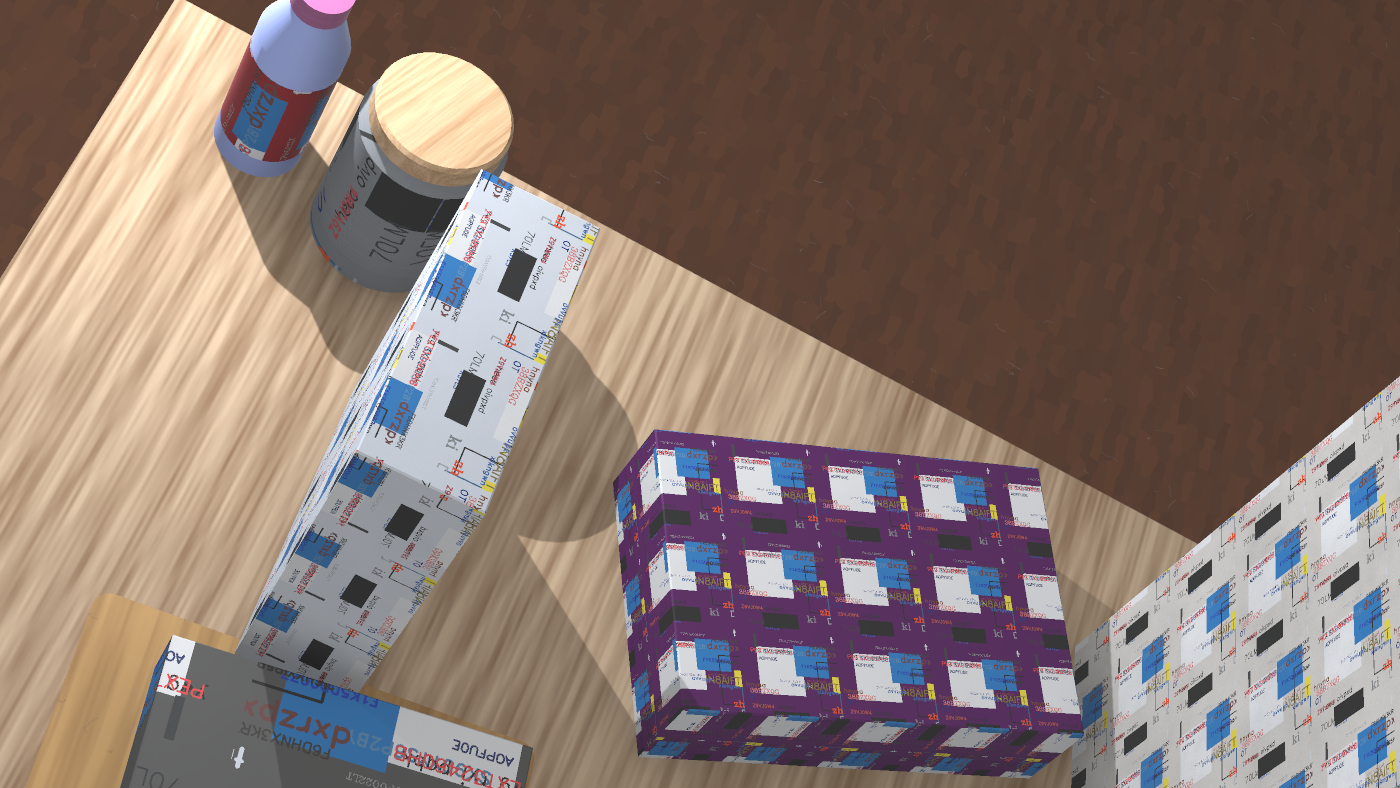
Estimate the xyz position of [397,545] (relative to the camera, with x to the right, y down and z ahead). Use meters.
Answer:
(-0.131, 0.065, 1.207)

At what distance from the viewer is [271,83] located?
139.7 cm

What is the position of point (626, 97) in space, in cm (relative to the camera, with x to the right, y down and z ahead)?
(-6.8, -27.3, 257.8)

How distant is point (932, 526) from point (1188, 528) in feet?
3.91

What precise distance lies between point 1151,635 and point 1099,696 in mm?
55

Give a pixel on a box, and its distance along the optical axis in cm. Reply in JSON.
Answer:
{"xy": [422, 437], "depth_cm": 117.3}

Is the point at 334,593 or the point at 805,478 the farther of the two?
the point at 805,478

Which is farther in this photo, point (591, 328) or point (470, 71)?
point (591, 328)

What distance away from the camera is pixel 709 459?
1.41 meters

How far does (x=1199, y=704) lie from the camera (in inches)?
53.61

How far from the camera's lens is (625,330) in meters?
1.50

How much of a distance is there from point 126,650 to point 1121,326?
1.53m

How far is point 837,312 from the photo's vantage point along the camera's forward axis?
2550 millimetres

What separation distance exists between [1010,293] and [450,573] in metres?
1.33

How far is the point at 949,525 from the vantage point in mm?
1446

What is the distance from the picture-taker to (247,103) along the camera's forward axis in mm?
1419

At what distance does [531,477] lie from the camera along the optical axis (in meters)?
1.44

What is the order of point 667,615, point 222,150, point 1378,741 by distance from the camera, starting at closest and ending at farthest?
point 1378,741 → point 667,615 → point 222,150
